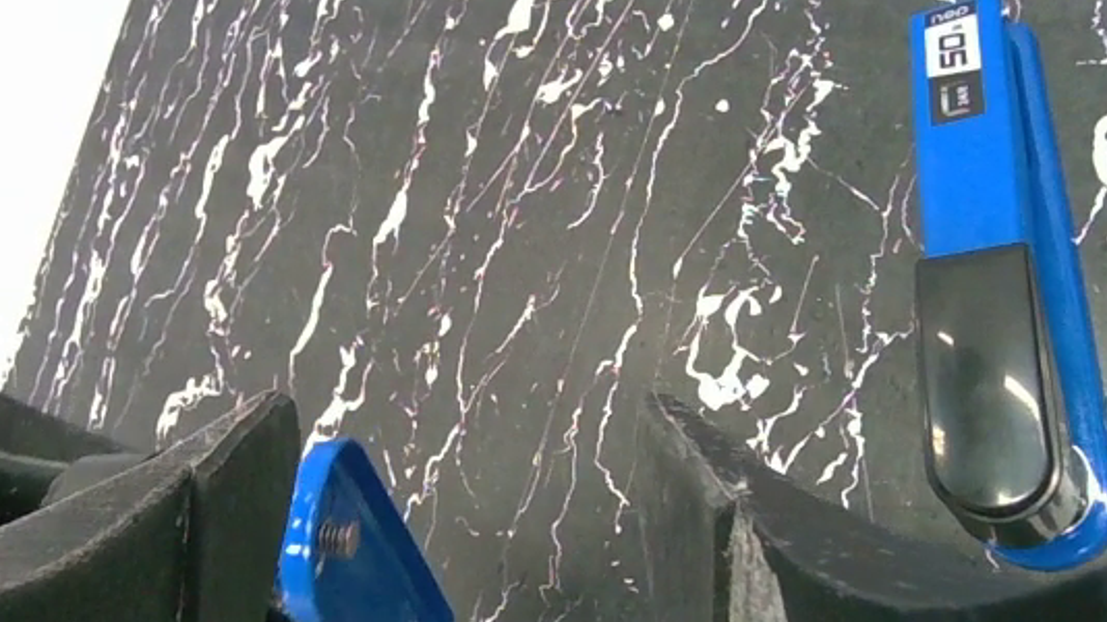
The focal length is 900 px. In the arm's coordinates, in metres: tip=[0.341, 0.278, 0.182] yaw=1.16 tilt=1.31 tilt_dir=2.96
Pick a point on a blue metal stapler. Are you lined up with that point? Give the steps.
Blue metal stapler: at (1014, 415)
Going straight down, the gripper lands at: (834, 509)
Gap right in the picture ≈ 0.063 m
Gap up in the picture ≈ 0.008 m
Picture right, in the arm's axes = (cos(yaw), sin(yaw)) = (cos(1.16), sin(1.16)) = (0.399, 0.917)
Picture up, in the arm's axes = (-sin(yaw), cos(yaw)) = (-0.917, 0.399)
Move = gap right * picture right + gap up * picture up = 0.063 * (0.399, 0.917) + 0.008 * (-0.917, 0.399) = (0.018, 0.061) m
Goal = tip + move = (0.341, 0.278) + (0.018, 0.061) = (0.359, 0.339) m
Length of the move = sqrt(0.018^2 + 0.061^2) = 0.064 m
Lined up (within 0.02 m)? 0.064 >= 0.02, so no
